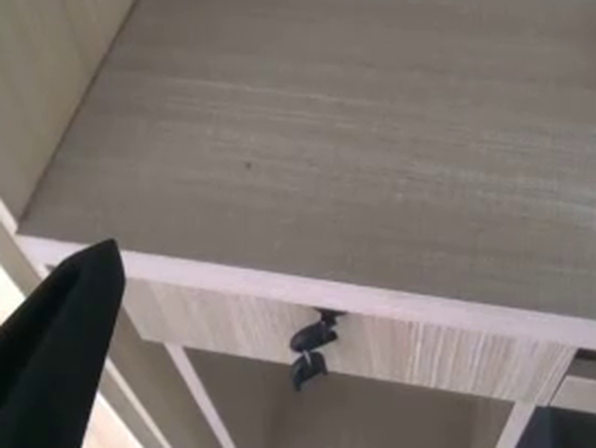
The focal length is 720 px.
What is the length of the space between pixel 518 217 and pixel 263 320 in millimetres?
170

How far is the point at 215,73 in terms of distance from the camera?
1.562 feet

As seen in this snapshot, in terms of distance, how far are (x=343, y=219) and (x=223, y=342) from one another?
0.155m

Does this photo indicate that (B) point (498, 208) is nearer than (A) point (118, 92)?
Yes

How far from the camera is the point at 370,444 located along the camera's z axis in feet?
3.037

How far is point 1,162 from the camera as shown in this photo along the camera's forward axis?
1.297 feet

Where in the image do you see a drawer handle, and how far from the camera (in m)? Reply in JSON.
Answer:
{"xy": [311, 342], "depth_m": 0.422}

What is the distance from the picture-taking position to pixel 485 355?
43.9cm

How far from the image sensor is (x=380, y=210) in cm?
40.2

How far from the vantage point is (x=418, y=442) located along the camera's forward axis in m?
0.922

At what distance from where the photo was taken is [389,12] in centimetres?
50.1

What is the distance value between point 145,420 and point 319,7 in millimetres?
386

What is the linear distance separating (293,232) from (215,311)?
0.325ft

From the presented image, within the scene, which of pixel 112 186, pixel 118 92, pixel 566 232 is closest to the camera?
pixel 566 232

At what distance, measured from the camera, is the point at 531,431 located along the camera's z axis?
1.033 meters

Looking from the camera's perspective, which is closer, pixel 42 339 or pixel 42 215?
pixel 42 339

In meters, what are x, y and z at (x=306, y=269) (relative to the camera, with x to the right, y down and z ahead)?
(0.006, 0.025, 0.383)

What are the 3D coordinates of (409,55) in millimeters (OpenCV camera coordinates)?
(74, -109, 474)
